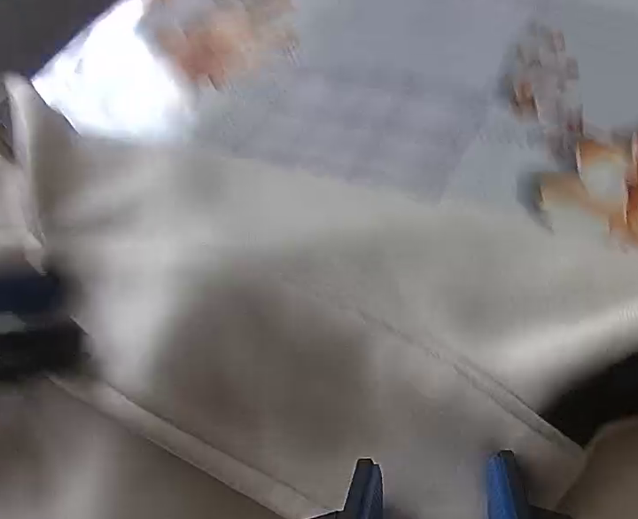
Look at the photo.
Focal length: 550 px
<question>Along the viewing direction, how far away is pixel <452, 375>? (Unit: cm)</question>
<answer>12.3</answer>
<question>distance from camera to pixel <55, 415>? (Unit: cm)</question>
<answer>17.8</answer>
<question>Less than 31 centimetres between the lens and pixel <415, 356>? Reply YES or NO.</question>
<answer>YES</answer>
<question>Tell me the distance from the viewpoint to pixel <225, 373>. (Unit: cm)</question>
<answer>14.1</answer>
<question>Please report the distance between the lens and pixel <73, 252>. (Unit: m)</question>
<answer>0.188</answer>
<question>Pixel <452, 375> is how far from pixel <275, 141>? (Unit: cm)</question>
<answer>15.6</answer>
